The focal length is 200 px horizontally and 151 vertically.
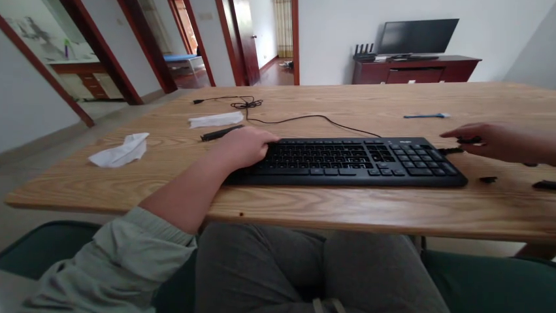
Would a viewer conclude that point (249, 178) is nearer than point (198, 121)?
Yes

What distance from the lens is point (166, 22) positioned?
4.50 meters

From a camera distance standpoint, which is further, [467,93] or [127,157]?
[467,93]

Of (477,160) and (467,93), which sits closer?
(477,160)

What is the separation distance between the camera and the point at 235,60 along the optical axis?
2.42 metres

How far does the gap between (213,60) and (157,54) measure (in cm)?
74.7

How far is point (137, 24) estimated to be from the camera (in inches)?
78.23

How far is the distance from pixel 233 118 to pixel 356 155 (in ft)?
1.17

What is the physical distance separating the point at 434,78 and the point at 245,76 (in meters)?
2.30

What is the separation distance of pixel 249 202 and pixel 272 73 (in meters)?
5.17

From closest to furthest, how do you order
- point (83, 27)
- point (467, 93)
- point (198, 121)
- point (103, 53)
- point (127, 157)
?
point (127, 157)
point (198, 121)
point (467, 93)
point (83, 27)
point (103, 53)

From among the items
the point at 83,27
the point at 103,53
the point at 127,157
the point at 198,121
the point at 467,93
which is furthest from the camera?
the point at 103,53

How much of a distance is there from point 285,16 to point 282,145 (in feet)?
21.55

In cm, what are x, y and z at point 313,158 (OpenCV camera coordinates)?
(6.5, 0.4, 38.0)

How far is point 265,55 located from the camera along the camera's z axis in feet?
14.10

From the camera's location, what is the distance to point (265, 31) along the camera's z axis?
13.734 ft

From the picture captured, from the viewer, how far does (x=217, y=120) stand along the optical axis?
0.56m

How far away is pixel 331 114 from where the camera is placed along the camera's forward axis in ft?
1.85

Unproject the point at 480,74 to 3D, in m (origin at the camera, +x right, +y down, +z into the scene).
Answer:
(2.133, -1.131, 1.902)

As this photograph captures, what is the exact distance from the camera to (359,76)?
212.0 cm

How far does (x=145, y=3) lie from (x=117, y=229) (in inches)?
287.04

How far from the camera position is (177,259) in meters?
0.27

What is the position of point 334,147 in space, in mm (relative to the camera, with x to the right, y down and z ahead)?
(111, -25, 400)
